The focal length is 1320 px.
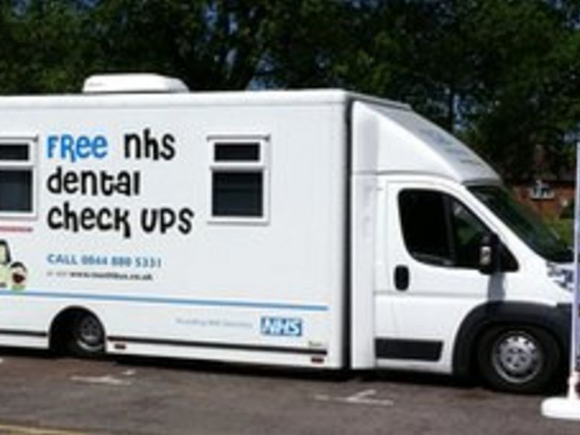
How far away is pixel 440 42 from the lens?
3177 centimetres

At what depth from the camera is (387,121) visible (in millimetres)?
12272

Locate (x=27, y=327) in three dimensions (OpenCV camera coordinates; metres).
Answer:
(-2.69, 1.12, 13.52)

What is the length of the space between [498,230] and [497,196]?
2.45ft

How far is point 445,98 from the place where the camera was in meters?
33.5

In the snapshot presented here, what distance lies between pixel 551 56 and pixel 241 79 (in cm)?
1613

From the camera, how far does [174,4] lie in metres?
28.5

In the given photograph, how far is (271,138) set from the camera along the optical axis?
12436 millimetres

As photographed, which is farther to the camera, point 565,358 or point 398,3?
point 398,3

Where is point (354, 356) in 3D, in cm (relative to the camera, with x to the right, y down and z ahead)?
(59, 128, 1218)

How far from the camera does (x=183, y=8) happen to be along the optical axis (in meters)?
28.6

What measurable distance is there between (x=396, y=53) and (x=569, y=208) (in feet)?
118

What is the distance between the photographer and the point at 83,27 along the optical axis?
2895 cm

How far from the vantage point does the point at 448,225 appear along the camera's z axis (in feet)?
39.3

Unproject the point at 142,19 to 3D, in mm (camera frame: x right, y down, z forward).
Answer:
(-3235, -4360, 29034)

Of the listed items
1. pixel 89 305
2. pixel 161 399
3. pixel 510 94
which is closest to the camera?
pixel 161 399

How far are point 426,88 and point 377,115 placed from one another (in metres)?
19.8

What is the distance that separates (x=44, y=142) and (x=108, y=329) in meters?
2.03

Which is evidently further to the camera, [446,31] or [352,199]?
[446,31]

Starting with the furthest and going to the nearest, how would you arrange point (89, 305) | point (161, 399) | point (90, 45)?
point (90, 45)
point (89, 305)
point (161, 399)

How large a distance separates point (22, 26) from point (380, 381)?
731 inches

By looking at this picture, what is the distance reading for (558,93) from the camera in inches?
2078

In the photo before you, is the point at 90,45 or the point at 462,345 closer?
the point at 462,345
